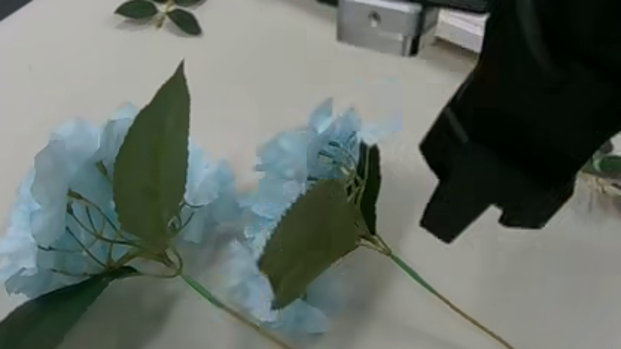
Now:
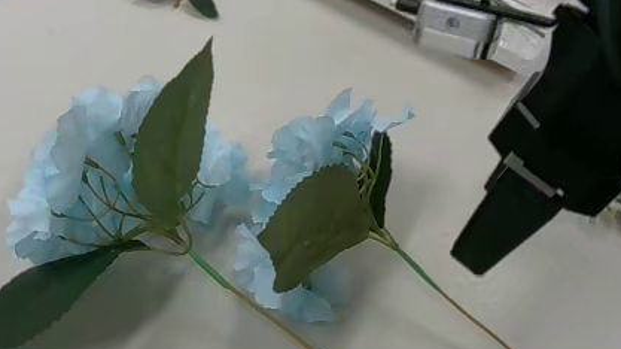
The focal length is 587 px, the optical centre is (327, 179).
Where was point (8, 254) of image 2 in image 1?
[0, 291]
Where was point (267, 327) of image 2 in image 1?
[264, 342]
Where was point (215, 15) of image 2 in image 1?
[198, 32]
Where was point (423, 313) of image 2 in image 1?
[421, 316]
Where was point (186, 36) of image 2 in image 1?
[171, 55]
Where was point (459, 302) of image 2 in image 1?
[457, 301]
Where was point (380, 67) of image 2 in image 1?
[366, 70]
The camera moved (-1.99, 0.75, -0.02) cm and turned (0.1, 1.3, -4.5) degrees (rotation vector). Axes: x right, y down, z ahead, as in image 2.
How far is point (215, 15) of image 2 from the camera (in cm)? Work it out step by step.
In image 1: (198, 32)
Lens distortion: small
Without the rotation = (198, 32) rotated by (-0.1, -1.3, 4.5) degrees = (196, 22)
Shift in x = 196 - 215 = -19 px
Pixels from centre = 196 - 327 = -131 px
Depth = (focal length * move right - pixels from centre * move ahead) / shift = (587 * (-1.99) - (-131) * (-0.02)) / (-19) = (-1168.13 - 2.62) / (-19) = -1170.75 / (-19) = 61.6 cm
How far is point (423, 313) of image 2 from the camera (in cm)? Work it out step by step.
In image 1: (421, 316)
Lens distortion: small
Without the rotation = (421, 316) rotated by (-0.1, -1.3, 4.5) degrees = (396, 323)
Shift in x = 396 - 423 = -27 px
Pixels from centre = 396 - 327 = 69 px
Depth = (focal length * move right - pixels from centre * move ahead) / shift = (587 * (-1.99) - 69 * (-0.02)) / (-27) = (-1168.13 - (-1.38)) / (-27) = -1166.75 / (-27) = 43.2 cm
